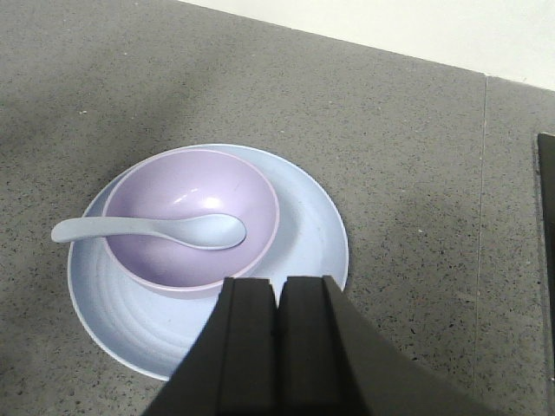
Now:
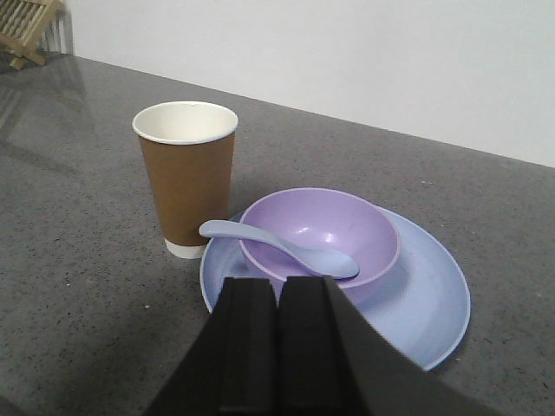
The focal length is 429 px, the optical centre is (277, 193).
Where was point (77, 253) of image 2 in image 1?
out of view
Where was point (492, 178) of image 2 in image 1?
[394, 88]
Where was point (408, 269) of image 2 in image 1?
[297, 222]
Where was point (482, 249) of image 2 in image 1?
[373, 182]
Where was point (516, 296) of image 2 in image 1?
[398, 236]
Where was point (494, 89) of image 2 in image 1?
out of view
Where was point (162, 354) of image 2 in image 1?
[41, 361]
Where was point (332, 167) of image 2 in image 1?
[226, 90]
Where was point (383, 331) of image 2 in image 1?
hidden
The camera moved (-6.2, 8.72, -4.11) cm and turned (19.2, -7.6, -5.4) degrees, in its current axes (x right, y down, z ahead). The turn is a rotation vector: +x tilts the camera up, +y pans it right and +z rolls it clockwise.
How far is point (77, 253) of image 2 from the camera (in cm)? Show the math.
In image 1: out of view, so can't triangulate
Depth by eye ≈ 41.1 cm
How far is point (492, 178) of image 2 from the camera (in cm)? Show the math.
In image 1: (394, 88)
Lens distortion: small
With the camera's turn undone = (394, 88) rotated by (-19.2, 7.6, 5.4) degrees = (458, 247)
Parallax in y = 247 − 178 = 69 px
Pixels from centre = 247 − 193 = 54 px
Depth = (focal length × move down − pixels from centre × move ahead) ÷ parallax = (429 × 8.72 − 54 × (-4.11)) ÷ 69 = (3740.88 − (-221.94)) ÷ 69 = 3962.82 ÷ 69 = 57.4 cm
